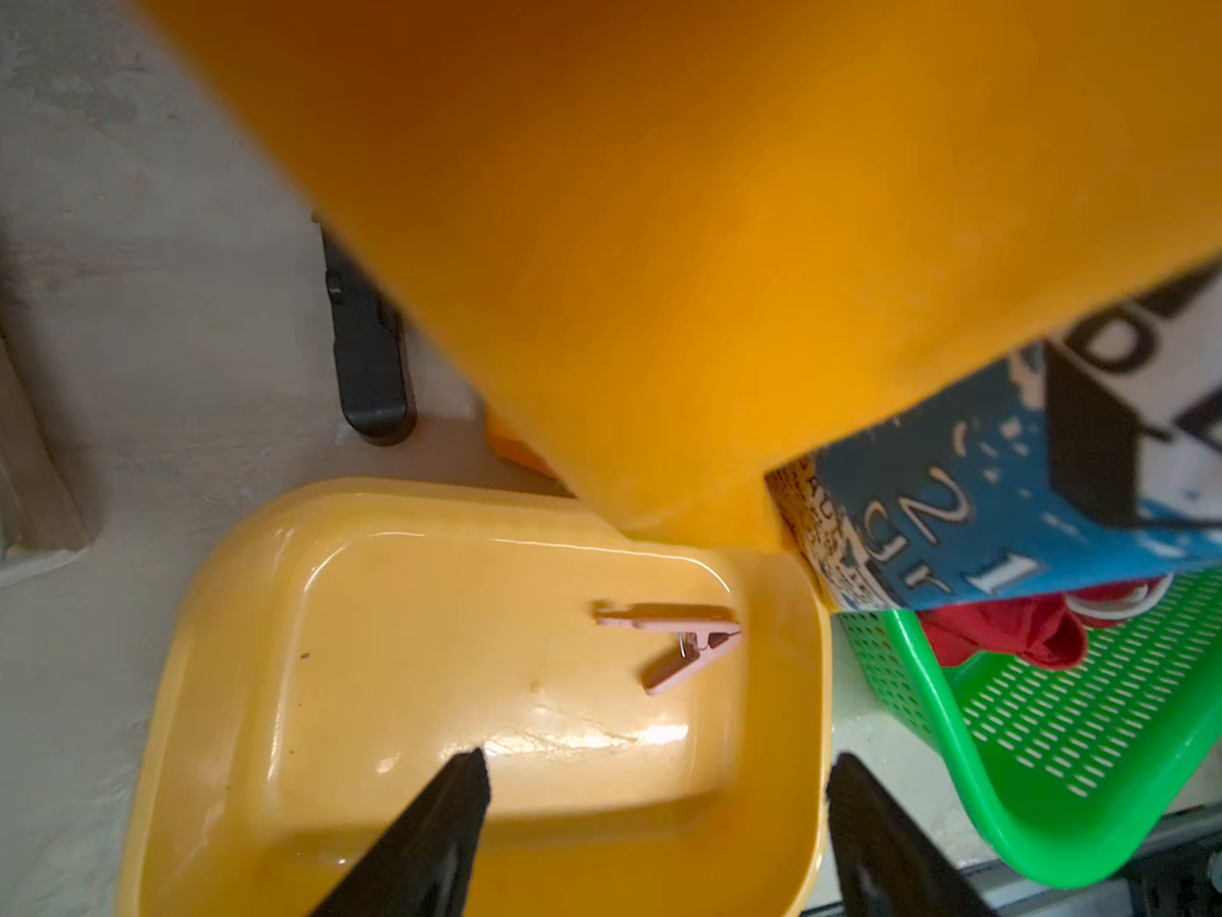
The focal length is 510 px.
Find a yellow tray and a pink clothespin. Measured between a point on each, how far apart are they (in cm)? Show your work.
Yellow tray: pixel (396, 636), depth ≈ 22.6 cm
Pink clothespin: pixel (709, 646), depth ≈ 25.4 cm
Offset across the image ≈ 14.1 cm
Depth offset = 25.4 − 22.6 = 2.8 cm
Straight-line distance = √(offset across the image² + depth offset²) = √(14.1² + 2.8²) = 14.4 cm
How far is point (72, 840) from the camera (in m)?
0.19
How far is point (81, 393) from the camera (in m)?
0.20
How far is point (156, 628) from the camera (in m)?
0.20
